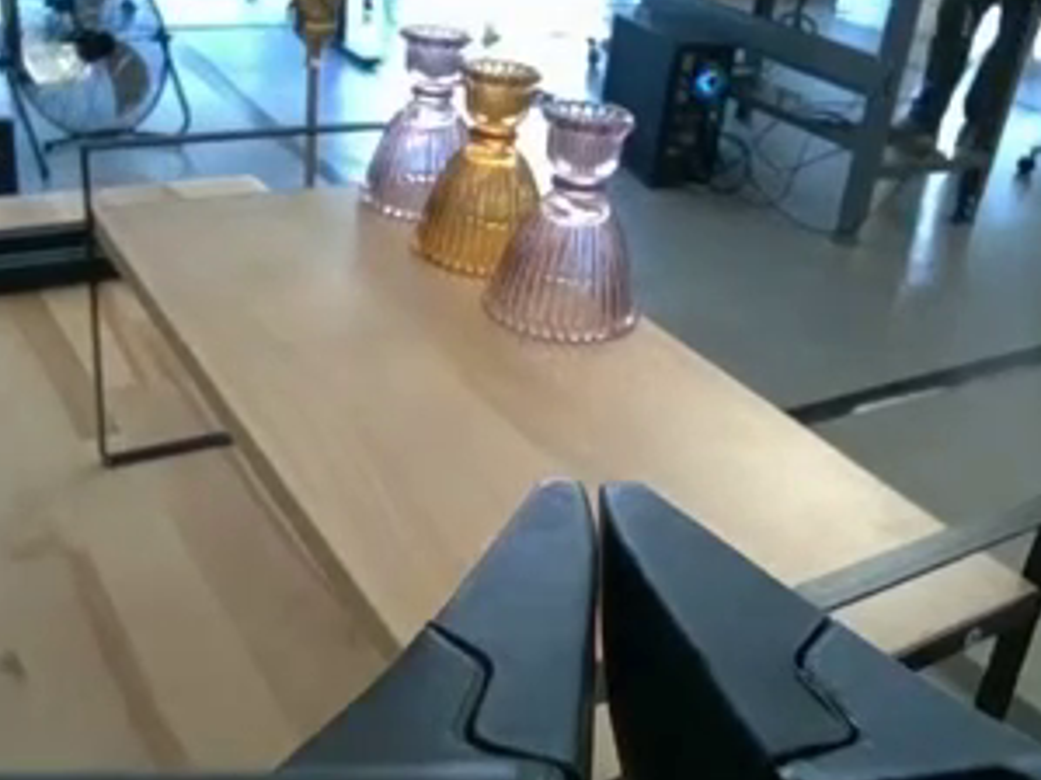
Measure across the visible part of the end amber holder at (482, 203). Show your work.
Physical size ≈ 10.1 cm
Opposite edges: (462, 274), (521, 63)
Size in the image = sqrt((521 - 462)^2 + (274 - 63)^2) = 219 px
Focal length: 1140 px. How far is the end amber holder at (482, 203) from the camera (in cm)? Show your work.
Depth = focal length * physical size / size in the image = 1140 * 10.1 / 219 = 52.6 cm
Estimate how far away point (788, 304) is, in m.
3.027
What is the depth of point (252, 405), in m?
0.406
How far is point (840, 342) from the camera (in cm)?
285.8
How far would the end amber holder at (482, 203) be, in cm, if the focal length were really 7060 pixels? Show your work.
Depth = focal length * physical size / size in the image = 7060 * 10.1 / 219 = 325.6 cm
